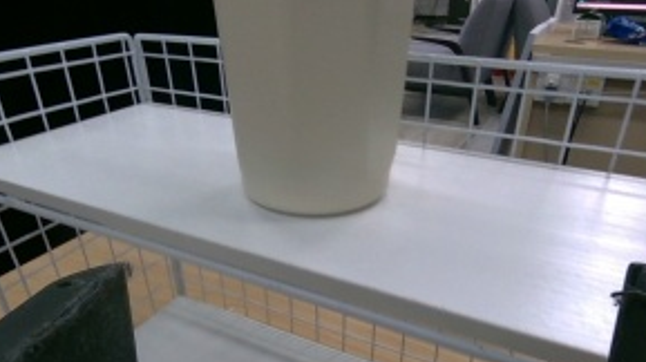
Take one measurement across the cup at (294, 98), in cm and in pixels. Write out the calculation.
Physical size ≈ 7.8 cm
Edge pixels: (229, 98), (403, 98)
Size in pixels = 403 - 229 = 174 px
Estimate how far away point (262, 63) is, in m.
0.188
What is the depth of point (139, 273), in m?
0.531
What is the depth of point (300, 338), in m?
0.411
